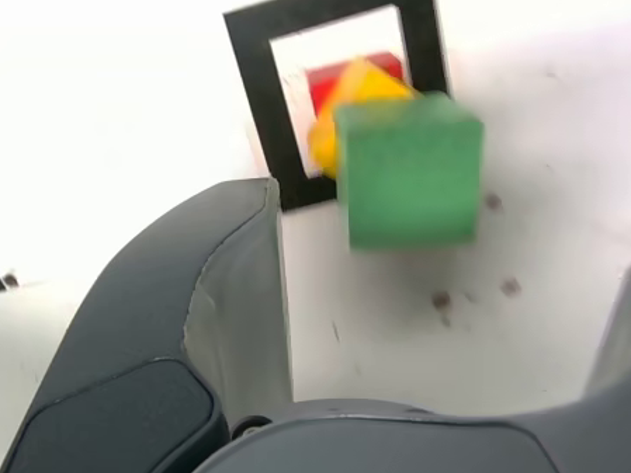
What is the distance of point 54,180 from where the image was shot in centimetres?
28.4

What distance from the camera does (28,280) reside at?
30.8 centimetres

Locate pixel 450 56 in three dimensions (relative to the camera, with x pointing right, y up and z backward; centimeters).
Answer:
(6.5, 8.7, -27.1)

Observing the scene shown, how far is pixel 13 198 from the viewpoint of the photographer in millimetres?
287

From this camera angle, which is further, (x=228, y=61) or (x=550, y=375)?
(x=550, y=375)

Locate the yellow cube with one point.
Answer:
(353, 93)

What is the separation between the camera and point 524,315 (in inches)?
13.17

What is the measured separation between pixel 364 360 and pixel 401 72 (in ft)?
0.567

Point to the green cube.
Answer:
[409, 169]

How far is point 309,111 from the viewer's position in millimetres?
278

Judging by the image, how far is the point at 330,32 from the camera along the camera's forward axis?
0.263 meters

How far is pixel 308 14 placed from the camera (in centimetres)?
25.9

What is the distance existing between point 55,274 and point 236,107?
0.145 meters

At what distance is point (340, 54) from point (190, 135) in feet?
0.281

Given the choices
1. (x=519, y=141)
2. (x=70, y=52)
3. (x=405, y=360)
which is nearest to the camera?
(x=70, y=52)

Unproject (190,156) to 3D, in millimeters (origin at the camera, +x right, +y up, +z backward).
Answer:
(-66, 42, -283)

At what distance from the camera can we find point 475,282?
32.4cm

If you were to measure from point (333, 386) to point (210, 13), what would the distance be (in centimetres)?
23.0

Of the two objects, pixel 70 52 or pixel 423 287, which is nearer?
pixel 70 52
